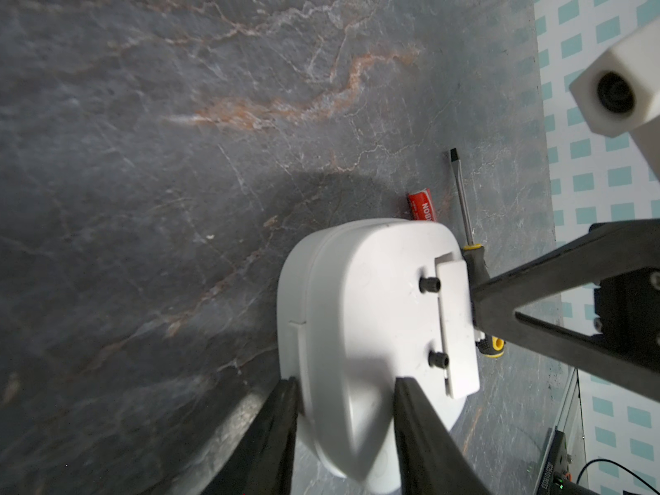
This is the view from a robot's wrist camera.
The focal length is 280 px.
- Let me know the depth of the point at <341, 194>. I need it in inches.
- 5.4 inches.
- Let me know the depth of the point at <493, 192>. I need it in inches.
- 11.1 inches.
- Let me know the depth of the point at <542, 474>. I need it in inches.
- 13.8 inches.
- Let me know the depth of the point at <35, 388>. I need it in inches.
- 2.7 inches.
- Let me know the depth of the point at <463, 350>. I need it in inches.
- 5.1 inches.
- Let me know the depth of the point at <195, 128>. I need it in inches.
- 3.7 inches.
